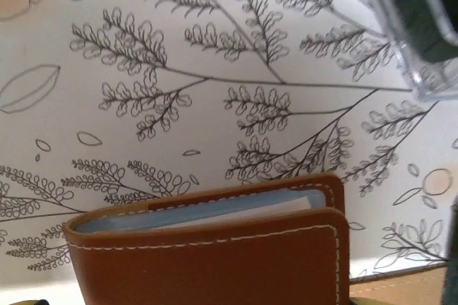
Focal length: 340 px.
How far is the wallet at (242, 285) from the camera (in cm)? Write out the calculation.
Real span ~ 6.7 cm
Edge pixels: (80, 287), (348, 285)
Span in the image = sqrt((348 - 80)**2 + (287 - 285)**2) = 268 px
Distance from the camera = focal length * real span / span in the image = 340 * 6.7 / 268 = 8.5 cm
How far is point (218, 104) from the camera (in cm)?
9.4
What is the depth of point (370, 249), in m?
0.109
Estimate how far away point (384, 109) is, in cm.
9.6
